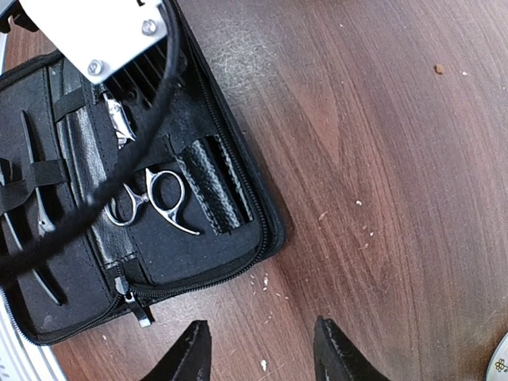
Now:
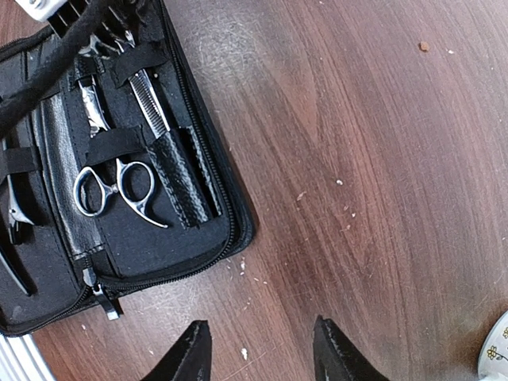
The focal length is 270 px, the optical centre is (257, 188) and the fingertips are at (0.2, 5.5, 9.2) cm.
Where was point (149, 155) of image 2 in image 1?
[179, 164]
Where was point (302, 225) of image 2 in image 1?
[323, 244]
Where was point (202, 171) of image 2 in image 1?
[231, 178]
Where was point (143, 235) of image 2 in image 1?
[175, 242]
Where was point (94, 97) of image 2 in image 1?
[120, 108]
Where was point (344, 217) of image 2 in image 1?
[362, 236]
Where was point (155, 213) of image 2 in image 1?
[186, 221]
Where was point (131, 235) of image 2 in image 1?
[163, 243]
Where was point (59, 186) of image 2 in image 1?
[88, 197]
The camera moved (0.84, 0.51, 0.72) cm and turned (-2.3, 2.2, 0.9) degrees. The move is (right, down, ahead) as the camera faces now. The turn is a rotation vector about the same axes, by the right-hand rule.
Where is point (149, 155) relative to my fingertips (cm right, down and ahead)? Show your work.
Match in image 1: (179, 164)
Lens distortion: too large to triangulate
Estimated depth ≈ 14.7 cm
Right of the camera ≈ -6.3 cm
Down from the camera ≈ -1.9 cm
From the fingertips = (right, down, depth) - fingertips = (-6.3, -1.9, 14.7) - (0.2, 5.5, 9.2) = (-6.5, -7.4, 5.5) cm
If I closed now, would that point be between the fingertips? no
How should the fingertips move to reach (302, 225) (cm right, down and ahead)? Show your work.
Match in image 1: (323, 244)
Lens distortion: too large to triangulate
Estimated depth ≈ 15.5 cm
Right of the camera = (x - centre x) * depth / focal length = (302 - 257) * 15.5 / 270 = 2.6 cm
Down from the camera = (y - centre y) * depth / focal length = (225 - 188) * 15.5 / 270 = 2.1 cm
From the fingertips = (right, down, depth) - fingertips = (2.6, 2.1, 15.5) - (0.2, 5.5, 9.2) = (2.4, -3.4, 6.3) cm
If I closed now, would that point be between the fingertips? no
